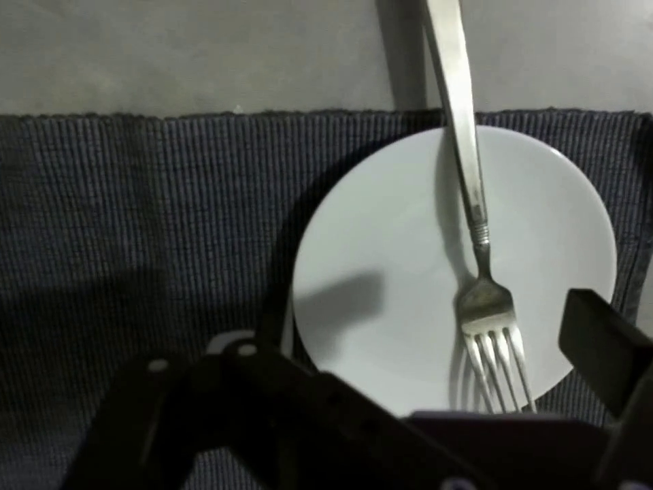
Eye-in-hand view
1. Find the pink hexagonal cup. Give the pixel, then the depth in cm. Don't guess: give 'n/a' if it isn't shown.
n/a
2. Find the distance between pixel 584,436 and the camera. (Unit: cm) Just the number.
9.0
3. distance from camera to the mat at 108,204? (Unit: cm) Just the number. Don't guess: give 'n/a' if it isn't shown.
21.2
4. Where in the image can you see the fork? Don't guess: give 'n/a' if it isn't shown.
483,299
